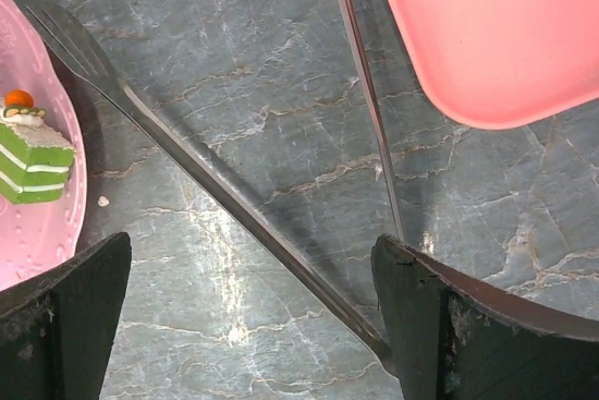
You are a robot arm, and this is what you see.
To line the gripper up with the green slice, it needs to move 11.9 centimetres left.
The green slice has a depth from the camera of 21.3 centimetres.
